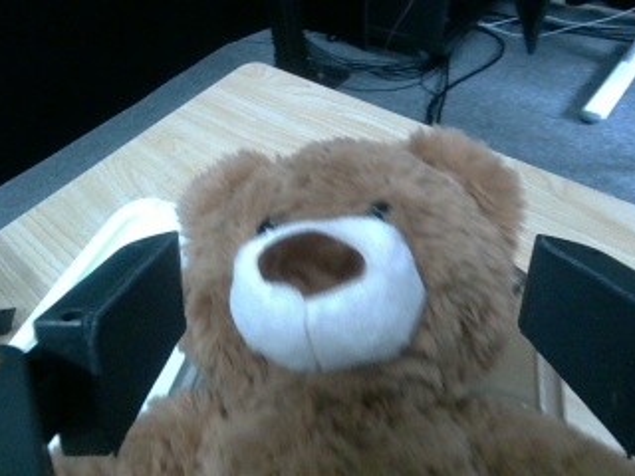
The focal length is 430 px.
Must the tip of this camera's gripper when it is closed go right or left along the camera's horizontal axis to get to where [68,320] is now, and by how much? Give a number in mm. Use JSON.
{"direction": "left", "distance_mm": 44}

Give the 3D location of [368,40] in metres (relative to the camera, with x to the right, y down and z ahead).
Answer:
(0.180, -0.706, 1.540)

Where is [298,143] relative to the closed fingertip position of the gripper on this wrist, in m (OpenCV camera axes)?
(-0.028, -0.116, 0.381)

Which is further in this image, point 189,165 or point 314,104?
point 314,104

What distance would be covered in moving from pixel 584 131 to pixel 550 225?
116.9 cm

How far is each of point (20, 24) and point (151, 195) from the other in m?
0.909

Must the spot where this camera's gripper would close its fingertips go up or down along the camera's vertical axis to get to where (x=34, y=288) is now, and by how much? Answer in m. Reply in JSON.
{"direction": "down", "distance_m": 0.039}

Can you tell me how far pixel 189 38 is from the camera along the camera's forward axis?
1360mm

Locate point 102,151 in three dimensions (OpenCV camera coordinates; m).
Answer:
(-0.700, -0.281, 1.379)

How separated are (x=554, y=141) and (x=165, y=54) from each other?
123.1 cm

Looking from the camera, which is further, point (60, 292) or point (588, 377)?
point (60, 292)

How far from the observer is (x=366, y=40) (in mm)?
1540

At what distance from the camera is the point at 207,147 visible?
50.4 centimetres

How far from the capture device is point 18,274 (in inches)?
16.20

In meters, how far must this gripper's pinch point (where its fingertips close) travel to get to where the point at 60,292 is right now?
0.374

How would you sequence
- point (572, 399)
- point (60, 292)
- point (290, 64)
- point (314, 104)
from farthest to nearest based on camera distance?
point (290, 64) > point (314, 104) > point (60, 292) > point (572, 399)

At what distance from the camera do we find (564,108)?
4.659 feet

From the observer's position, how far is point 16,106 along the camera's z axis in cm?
111.5

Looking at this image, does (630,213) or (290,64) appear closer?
(630,213)

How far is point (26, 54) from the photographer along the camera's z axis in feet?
3.496

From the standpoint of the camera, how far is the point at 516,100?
146.5cm

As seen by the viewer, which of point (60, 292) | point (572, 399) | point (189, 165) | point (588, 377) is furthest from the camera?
point (189, 165)

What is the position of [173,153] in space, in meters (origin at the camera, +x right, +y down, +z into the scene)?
(-0.169, -0.099, 0.502)

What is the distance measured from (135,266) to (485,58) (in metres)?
1.824

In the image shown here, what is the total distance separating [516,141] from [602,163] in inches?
9.36

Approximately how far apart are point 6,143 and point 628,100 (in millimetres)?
1885

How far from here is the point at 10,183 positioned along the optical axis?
1300mm
